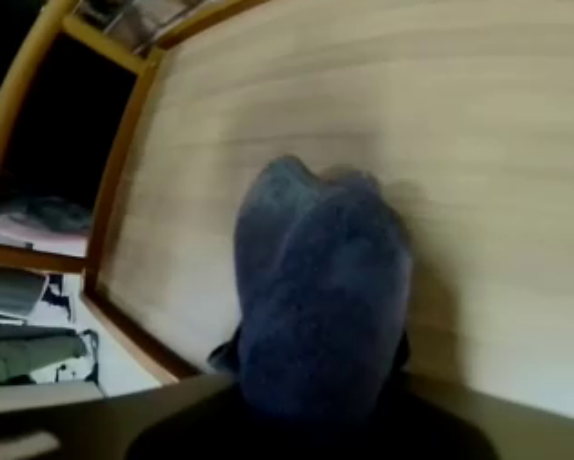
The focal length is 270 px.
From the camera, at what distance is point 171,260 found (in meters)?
0.189

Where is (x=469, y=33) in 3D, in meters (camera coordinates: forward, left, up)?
(0.099, -0.086, 0.096)

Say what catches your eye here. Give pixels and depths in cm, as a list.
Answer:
- dark blue cloth (324, 280): 6.4 cm

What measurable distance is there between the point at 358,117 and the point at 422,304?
9.2 cm

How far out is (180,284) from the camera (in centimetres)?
17.9

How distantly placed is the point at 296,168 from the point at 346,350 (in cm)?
7.0

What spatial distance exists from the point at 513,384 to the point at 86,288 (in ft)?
1.129

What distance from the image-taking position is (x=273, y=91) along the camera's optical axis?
0.534 ft

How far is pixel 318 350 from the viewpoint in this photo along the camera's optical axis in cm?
6.3

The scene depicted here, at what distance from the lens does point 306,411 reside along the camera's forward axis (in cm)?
6.3

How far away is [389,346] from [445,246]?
0.048 meters

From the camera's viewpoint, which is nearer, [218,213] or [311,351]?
[311,351]

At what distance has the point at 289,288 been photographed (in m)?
0.067

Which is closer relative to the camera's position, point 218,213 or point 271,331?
point 271,331

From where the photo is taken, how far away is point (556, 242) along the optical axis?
0.232 ft

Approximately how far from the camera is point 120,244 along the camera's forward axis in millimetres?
240

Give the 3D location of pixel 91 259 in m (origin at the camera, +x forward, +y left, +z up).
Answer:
(0.258, 0.205, -0.029)
